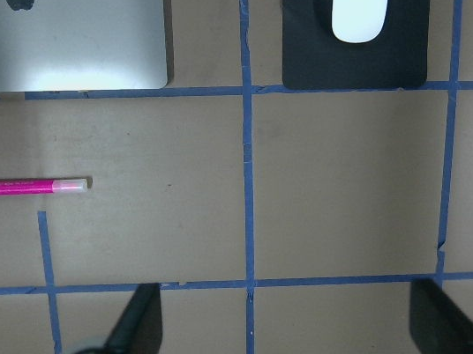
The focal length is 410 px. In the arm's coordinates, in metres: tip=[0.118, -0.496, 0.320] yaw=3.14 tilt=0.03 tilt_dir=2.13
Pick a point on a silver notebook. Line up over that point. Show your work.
Silver notebook: at (67, 15)
Where the gripper would land: (259, 159)
Error right in the picture: about -0.204 m
Error up in the picture: about 0.166 m
Picture right, in the arm's axes = (cos(yaw), sin(yaw)) = (cos(3.14), sin(3.14)) = (-1.000, 0.002)
Picture up, in the arm's axes = (-sin(yaw), cos(yaw)) = (-0.002, -1.000)
Move = error right * picture right + error up * picture up = -0.204 * (-1.000, 0.002) + 0.166 * (-0.002, -1.000) = (0.204, -0.166) m
Target = tip + move = (0.118, -0.496) + (0.204, -0.166) = (0.322, -0.662) m
Distance to move = sqrt(0.204^2 + (-0.166)^2) = 0.263 m
Already lined up (within 0.02 m)? 0.263 >= 0.02, so no
